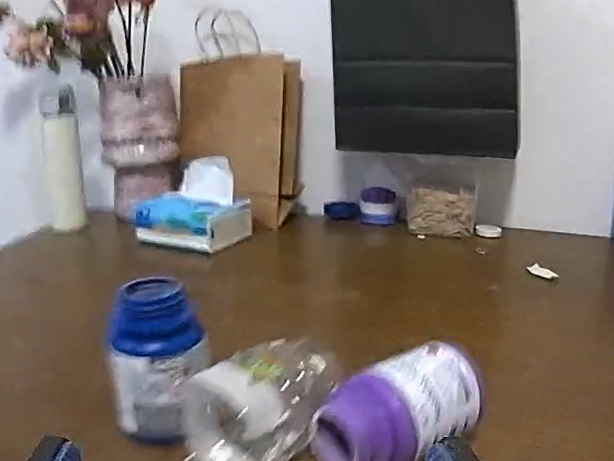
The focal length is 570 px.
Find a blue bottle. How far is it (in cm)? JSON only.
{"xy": [157, 339], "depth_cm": 34.6}
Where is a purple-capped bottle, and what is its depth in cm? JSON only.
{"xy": [383, 419], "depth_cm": 29.9}
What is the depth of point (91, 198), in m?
1.080
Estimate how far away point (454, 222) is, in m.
0.781
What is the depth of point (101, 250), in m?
0.792
